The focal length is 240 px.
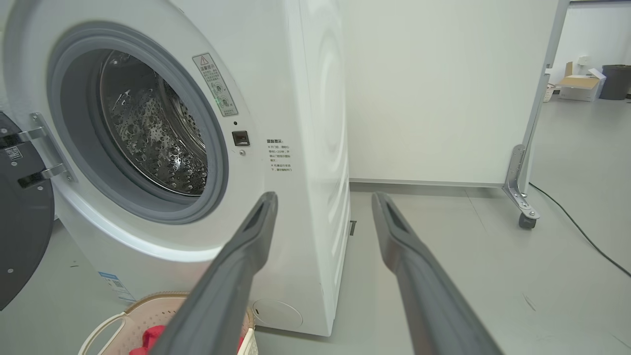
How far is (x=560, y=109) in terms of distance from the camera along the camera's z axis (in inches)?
74.87

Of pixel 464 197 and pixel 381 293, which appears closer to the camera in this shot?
pixel 381 293

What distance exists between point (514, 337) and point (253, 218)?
690 millimetres

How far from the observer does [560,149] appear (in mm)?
1255

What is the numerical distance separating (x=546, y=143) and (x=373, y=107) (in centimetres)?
121.1

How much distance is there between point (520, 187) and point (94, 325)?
1.418m

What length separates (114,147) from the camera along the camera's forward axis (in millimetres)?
477

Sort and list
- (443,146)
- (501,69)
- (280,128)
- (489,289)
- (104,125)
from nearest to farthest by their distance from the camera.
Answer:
(280,128) → (104,125) → (489,289) → (501,69) → (443,146)

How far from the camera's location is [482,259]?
0.693m

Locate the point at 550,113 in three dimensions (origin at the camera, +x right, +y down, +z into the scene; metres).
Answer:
(1.841, -0.502, 1.815)

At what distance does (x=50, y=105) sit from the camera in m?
0.378

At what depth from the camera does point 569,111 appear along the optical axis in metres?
1.847

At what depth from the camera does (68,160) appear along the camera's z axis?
43.3 cm

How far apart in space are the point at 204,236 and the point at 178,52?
1.035ft

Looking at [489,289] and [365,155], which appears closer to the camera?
[489,289]

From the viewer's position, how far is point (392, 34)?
2.473 ft

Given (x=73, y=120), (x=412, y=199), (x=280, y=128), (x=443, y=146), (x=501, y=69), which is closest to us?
(x=280, y=128)

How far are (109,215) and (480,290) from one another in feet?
2.874

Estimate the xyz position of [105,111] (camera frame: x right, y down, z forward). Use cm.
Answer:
(-40.1, -12.8, 45.0)

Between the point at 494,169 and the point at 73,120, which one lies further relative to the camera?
the point at 494,169

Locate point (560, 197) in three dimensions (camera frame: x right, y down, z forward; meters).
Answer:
(0.942, 0.077, 0.892)

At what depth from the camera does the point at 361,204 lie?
3.274ft

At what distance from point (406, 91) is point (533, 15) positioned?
0.393 meters
